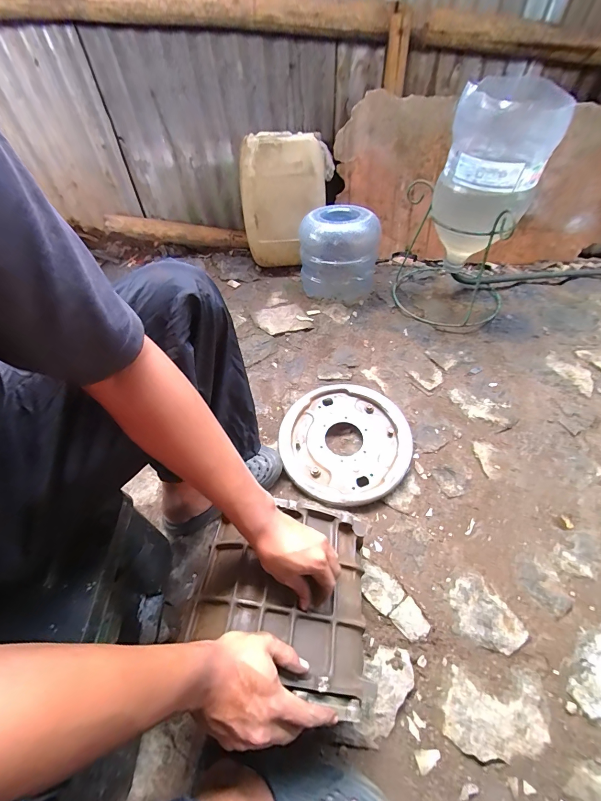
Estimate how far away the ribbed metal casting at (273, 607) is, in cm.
46.4
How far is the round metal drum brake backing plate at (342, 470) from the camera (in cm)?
78.2
